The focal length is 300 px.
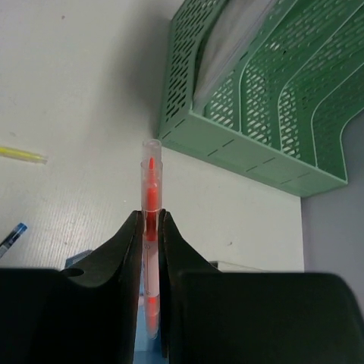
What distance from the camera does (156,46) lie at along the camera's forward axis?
0.497 meters

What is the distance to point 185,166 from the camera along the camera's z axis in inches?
17.77

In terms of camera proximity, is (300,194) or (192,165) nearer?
(192,165)

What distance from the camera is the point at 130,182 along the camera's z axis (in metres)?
0.392

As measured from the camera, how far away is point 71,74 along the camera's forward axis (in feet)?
1.286

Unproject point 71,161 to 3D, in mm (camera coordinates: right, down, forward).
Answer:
(-136, -25, 355)

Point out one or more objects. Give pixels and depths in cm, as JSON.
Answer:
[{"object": "orange pen", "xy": [150, 186], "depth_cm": 13.2}]

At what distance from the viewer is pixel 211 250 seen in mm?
430

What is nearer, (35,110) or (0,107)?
(0,107)

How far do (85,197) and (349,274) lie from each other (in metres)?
0.414

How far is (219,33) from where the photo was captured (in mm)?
348

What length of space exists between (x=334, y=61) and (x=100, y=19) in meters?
0.379

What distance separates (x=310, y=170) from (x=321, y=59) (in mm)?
186

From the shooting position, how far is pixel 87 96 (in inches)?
15.57

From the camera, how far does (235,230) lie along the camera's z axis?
0.467 meters

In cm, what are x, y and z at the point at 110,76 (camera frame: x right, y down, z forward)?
(-10.3, -15.4, 42.7)

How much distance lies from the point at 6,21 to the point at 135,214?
14.79 inches

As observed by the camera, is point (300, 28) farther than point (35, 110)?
Yes
